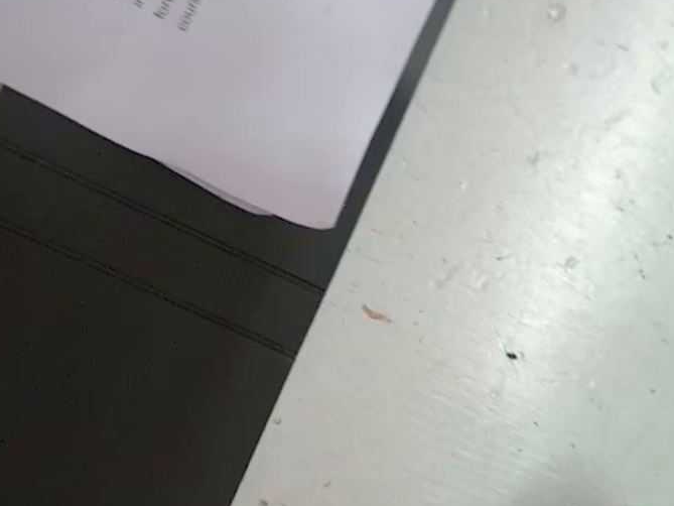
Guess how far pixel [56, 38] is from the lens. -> 17.6 centimeters
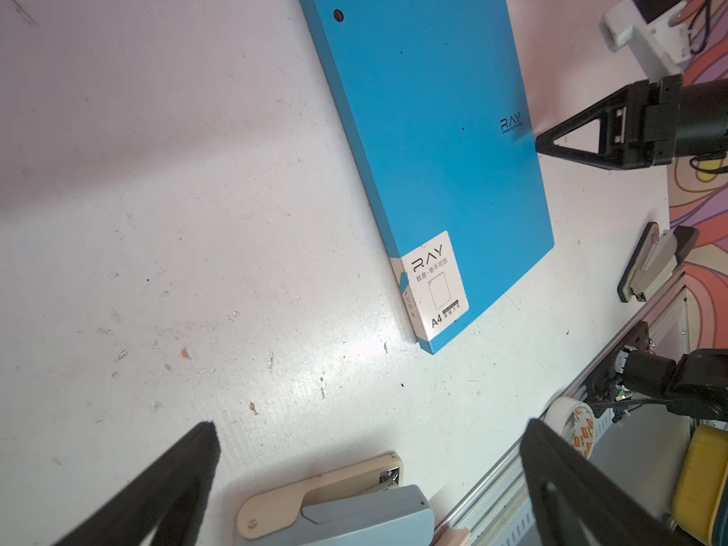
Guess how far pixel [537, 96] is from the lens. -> 37.5 centimeters
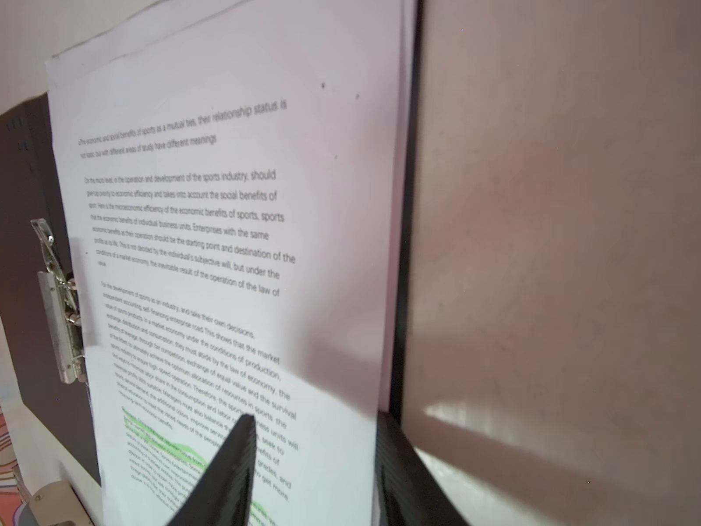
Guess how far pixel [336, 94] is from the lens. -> 8.3 centimeters
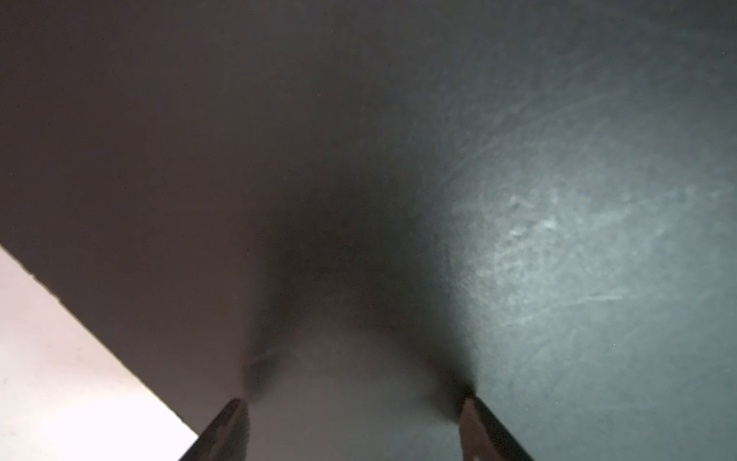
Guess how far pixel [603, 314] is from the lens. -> 8.6 centimeters
